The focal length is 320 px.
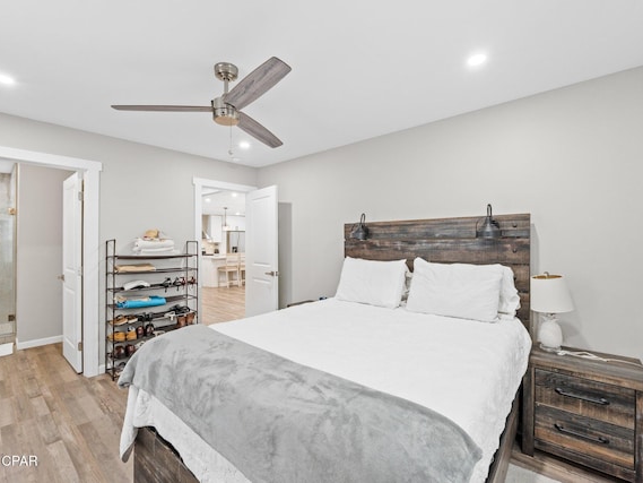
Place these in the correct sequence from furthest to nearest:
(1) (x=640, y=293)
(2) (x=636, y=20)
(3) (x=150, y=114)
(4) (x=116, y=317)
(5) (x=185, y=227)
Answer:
(5) (x=185, y=227) > (4) (x=116, y=317) > (3) (x=150, y=114) > (1) (x=640, y=293) > (2) (x=636, y=20)

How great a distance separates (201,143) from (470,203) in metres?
3.02

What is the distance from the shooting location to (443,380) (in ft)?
4.46

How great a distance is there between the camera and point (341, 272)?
3.61 meters

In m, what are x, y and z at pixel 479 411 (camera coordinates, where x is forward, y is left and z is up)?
(1.17, -0.58, -0.62)

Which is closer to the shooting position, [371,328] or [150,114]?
[371,328]

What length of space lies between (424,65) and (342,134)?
143cm

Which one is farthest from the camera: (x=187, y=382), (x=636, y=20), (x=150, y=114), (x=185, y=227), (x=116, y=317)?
(x=185, y=227)

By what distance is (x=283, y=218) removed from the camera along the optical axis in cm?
468

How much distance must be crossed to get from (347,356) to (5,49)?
278 centimetres

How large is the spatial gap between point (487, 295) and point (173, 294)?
354cm

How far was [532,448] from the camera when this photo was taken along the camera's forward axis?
216 cm

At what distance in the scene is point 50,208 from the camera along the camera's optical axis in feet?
14.4

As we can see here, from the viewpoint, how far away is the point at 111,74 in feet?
7.28

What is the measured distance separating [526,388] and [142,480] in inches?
97.3

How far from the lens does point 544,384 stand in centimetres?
213

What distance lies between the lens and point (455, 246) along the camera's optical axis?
2.90 meters

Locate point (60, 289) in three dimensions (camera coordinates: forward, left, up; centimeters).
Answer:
(442, 369, -67)

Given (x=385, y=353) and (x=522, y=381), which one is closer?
(x=385, y=353)

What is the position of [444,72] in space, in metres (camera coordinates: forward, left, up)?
(2.25, -0.87, 1.20)

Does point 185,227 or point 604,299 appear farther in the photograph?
point 185,227

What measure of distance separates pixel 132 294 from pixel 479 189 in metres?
3.90

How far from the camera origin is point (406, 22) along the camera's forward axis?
5.71ft
